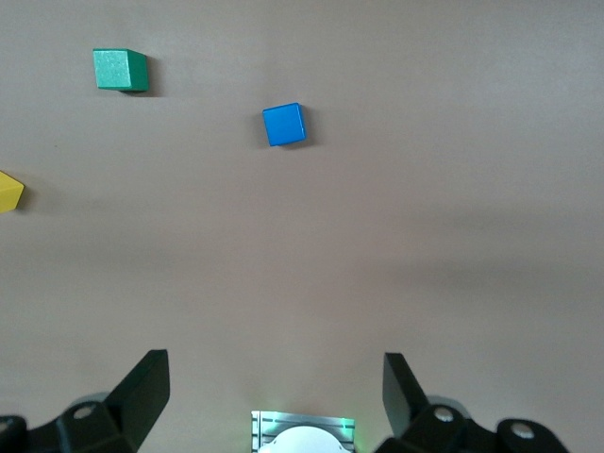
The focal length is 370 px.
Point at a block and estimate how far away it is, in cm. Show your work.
Pixel: (120, 68)
Edges: (120, 49), (120, 90)
Span in the image = 90 − 49 = 41 px
Physical span ≈ 5.1 cm
Distance = focal length × physical span ÷ span in the image = 370 × 5.1 ÷ 41 = 46.0 cm
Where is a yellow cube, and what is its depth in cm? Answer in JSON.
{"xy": [11, 189], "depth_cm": 56.5}
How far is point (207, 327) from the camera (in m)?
0.644
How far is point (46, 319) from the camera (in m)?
0.660
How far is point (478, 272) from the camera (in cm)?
58.4
